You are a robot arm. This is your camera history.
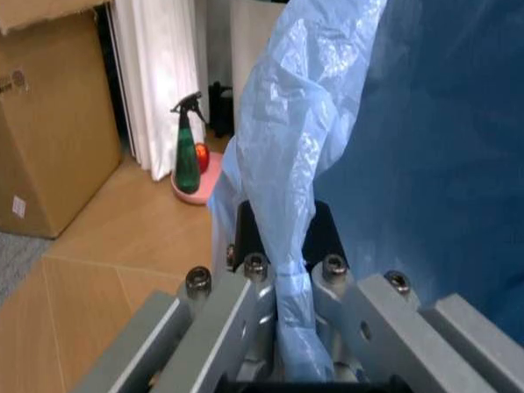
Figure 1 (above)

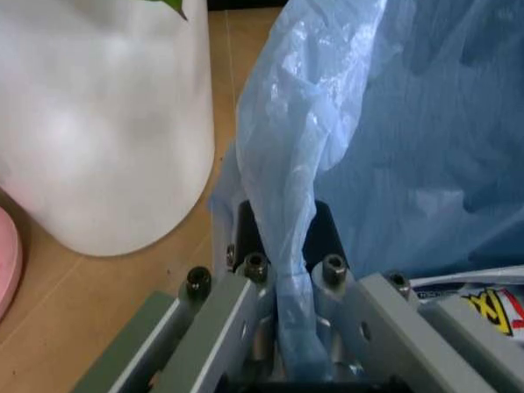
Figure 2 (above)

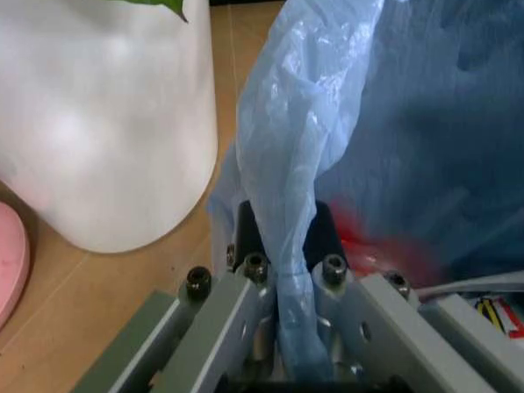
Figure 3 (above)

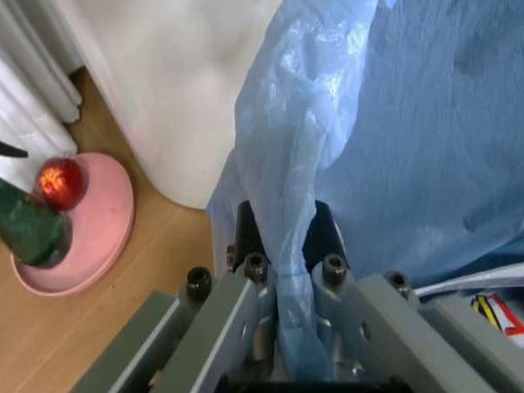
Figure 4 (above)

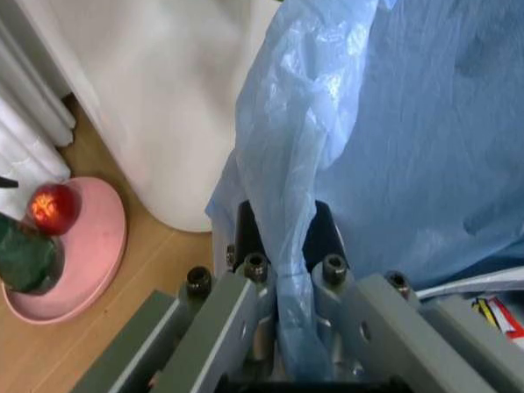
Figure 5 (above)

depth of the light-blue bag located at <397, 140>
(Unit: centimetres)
20.4 cm

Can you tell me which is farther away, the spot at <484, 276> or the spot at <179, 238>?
The spot at <179, 238>

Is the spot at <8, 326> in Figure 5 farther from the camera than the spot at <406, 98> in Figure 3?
Yep

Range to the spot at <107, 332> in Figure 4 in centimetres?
44.0 cm

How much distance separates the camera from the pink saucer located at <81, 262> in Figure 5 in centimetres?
48.5 cm

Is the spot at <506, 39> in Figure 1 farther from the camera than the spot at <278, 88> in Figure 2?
Yep

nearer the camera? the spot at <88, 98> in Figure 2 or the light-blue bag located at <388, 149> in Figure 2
The light-blue bag located at <388, 149> in Figure 2

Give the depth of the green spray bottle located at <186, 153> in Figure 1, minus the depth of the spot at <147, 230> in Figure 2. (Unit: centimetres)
37.1 cm

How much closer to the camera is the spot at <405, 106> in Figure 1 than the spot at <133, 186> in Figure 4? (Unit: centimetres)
34.1 cm

